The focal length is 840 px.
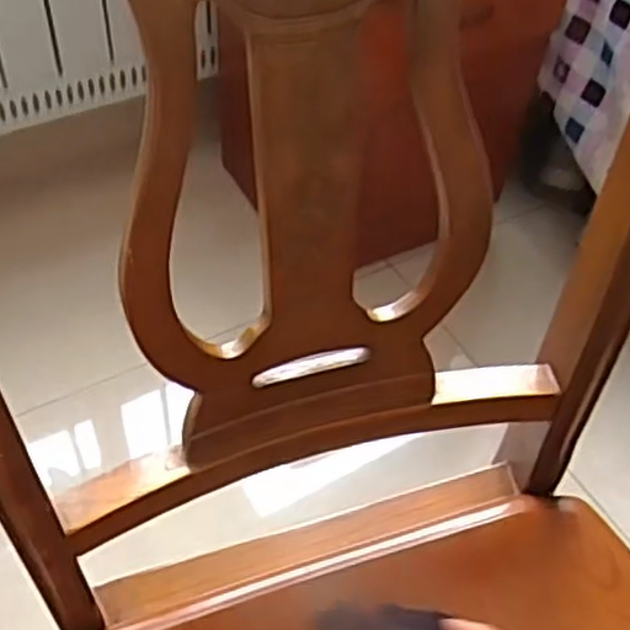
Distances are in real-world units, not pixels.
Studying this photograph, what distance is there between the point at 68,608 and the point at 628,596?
351 millimetres

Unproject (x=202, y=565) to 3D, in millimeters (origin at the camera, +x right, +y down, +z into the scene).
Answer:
(-77, 172, 566)

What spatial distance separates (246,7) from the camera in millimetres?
346

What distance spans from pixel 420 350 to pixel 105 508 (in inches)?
8.12

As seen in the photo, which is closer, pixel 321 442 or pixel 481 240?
pixel 481 240

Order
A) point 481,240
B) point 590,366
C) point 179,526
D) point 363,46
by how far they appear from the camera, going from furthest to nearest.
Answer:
point 179,526
point 590,366
point 481,240
point 363,46

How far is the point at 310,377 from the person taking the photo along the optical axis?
19.51 inches

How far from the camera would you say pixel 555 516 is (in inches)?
22.41

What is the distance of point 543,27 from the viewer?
1112 millimetres

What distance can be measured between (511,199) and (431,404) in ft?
2.760

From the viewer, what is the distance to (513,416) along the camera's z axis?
0.538 m

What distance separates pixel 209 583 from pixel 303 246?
255 mm

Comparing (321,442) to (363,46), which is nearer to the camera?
(363,46)

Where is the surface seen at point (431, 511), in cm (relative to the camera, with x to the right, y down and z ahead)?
(8.2, 13.9, 58.9)

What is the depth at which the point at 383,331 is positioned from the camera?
48.8cm

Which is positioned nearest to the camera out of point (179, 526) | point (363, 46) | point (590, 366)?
point (363, 46)

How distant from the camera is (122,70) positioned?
126.6 cm

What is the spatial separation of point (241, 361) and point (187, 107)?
6.02 inches

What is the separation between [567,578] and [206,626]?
0.235 m

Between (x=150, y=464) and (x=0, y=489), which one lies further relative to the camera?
(x=150, y=464)

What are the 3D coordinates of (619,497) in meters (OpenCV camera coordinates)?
(0.394, 0.237, 1.081)

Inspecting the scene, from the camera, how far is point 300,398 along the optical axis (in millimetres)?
500

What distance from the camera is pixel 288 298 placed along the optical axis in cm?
44.1
